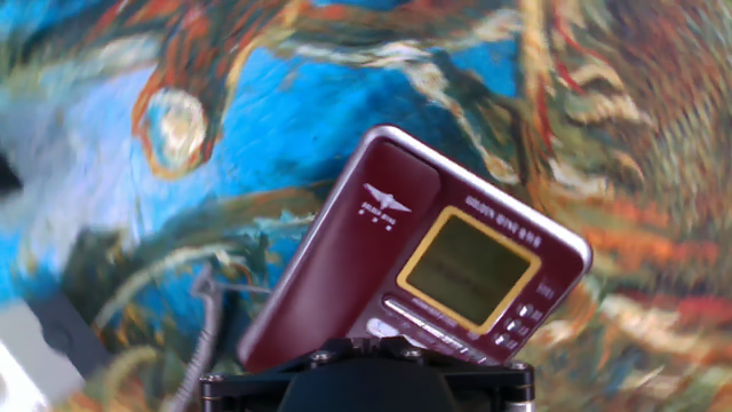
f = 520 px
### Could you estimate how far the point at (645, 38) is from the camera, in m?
0.378 m, roughly.

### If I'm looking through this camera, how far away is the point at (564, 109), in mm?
Roughly 384 mm.

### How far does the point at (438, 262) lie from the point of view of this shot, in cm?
The point at (438, 262) sits about 34.2 cm away.

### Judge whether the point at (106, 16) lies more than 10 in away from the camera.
Yes

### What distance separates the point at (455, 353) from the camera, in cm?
About 36.0 cm.

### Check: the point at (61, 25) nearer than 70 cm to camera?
Yes

